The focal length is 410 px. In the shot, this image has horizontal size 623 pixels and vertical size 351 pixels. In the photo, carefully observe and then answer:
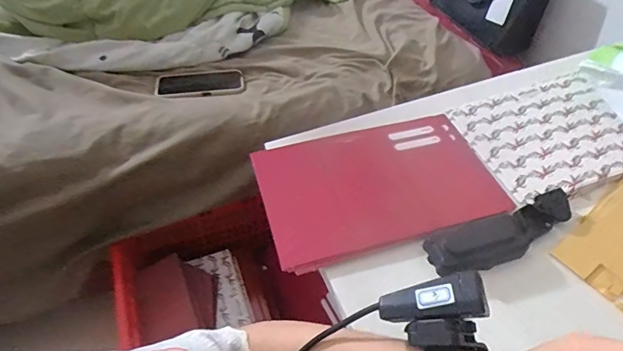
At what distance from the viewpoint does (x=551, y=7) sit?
2.966 feet

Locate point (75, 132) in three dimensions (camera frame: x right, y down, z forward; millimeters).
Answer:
(-381, -68, 666)

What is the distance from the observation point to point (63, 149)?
648 millimetres

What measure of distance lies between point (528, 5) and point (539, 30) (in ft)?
0.265

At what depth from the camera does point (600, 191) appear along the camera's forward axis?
1.671 ft

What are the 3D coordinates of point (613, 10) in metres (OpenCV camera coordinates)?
(0.601, -0.328, 0.822)

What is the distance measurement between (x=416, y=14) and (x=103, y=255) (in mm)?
867

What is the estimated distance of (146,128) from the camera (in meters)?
0.709

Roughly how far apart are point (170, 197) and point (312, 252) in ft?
1.286

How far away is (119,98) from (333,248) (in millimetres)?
534

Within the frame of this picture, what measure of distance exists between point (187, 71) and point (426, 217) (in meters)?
0.592

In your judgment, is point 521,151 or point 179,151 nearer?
point 521,151

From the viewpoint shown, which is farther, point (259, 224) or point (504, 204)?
point (259, 224)

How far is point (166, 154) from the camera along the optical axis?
0.685 m

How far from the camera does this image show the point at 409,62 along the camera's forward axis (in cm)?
83.5

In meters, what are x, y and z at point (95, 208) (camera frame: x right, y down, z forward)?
(-0.362, 0.055, 0.692)

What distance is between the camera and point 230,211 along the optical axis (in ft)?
2.783

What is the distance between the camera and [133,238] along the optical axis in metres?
0.771

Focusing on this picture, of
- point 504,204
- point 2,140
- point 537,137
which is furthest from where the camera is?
point 2,140

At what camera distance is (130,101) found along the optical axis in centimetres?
75.5

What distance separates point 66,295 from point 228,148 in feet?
1.482

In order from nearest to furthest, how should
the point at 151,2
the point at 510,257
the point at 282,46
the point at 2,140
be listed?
the point at 510,257, the point at 2,140, the point at 151,2, the point at 282,46

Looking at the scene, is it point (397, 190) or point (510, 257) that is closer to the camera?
point (510, 257)
